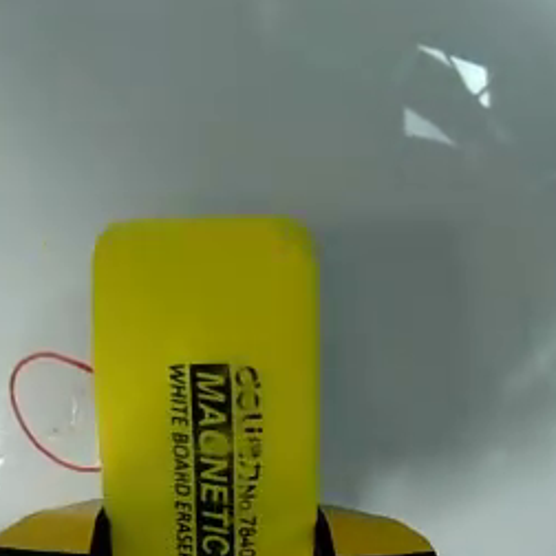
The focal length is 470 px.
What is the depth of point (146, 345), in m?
0.089
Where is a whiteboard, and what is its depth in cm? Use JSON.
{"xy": [109, 38], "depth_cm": 13.6}
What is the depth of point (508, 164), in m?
0.145
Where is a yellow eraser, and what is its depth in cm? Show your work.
Pixel: (204, 303)
Edges: (100, 440), (316, 440)
Apparent size = 316 - 100 = 216 px
True size: about 4.3 cm
Depth = focal length * true size / apparent size = 470 * 4.3 / 216 = 9.4 cm
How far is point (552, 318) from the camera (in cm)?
14.7
